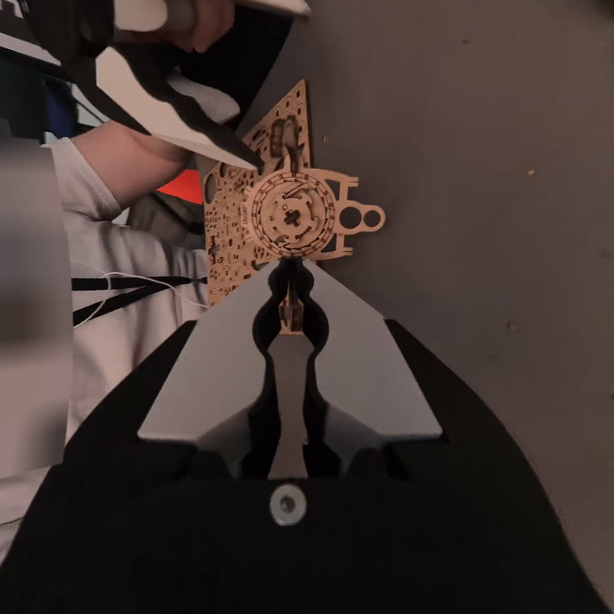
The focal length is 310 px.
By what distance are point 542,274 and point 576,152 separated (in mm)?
39

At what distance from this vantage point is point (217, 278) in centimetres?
31.4

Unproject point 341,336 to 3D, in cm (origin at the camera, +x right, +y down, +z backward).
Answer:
(0.9, 0.8, -9.1)

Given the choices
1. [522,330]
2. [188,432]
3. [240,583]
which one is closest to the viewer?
[240,583]

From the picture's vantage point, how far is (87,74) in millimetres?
152

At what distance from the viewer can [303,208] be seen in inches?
5.53

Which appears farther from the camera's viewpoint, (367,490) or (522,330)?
(522,330)

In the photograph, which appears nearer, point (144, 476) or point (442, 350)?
point (144, 476)

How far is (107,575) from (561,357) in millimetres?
127

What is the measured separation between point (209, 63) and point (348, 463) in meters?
0.313

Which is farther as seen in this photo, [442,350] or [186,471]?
[442,350]

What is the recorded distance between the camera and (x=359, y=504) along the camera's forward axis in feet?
0.174

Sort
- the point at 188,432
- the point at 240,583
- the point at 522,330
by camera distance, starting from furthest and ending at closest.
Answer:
the point at 522,330 > the point at 188,432 > the point at 240,583

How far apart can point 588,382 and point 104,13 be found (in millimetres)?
252

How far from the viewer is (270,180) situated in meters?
0.140

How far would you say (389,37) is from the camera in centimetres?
14.6

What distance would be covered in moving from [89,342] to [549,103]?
1.353 ft

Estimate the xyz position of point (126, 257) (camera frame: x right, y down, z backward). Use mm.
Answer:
(-240, -66, -398)

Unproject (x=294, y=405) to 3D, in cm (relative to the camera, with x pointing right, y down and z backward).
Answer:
(-1.0, 6.7, -22.4)

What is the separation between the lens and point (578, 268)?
0.333ft

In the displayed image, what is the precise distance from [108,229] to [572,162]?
478 mm

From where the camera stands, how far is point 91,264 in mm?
365

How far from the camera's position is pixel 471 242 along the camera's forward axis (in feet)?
0.410
